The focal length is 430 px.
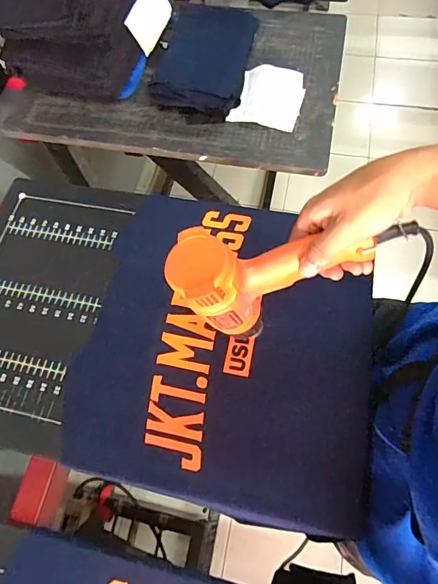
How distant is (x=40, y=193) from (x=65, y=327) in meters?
0.252

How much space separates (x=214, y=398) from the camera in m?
0.566

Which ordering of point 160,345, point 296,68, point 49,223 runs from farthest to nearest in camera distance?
point 296,68 > point 49,223 > point 160,345

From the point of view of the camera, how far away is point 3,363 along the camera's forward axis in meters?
0.603

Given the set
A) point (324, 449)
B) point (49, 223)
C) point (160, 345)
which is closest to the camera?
point (324, 449)

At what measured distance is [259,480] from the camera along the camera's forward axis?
53.3 cm

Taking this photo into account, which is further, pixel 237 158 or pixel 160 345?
pixel 237 158

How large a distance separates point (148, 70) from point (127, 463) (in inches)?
27.71

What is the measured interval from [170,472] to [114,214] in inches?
15.07

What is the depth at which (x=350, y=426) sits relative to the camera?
53.6 centimetres

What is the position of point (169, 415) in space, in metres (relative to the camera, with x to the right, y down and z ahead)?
(-0.063, 0.154, 0.561)

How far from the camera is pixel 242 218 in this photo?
65.2 cm

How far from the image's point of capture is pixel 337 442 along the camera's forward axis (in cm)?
53.5

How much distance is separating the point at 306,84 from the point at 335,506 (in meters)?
0.674

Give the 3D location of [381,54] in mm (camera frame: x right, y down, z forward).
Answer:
(803, -1175, 2019)

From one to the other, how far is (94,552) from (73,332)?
262 millimetres

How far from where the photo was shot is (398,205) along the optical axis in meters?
0.344

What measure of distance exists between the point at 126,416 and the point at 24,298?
9.40 inches

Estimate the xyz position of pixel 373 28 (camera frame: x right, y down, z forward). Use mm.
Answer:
(774, -1321, 2030)

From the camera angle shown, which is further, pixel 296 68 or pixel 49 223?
pixel 296 68

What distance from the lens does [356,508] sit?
0.507 meters

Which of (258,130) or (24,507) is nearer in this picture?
(24,507)

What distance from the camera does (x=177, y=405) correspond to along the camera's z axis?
22.22 inches
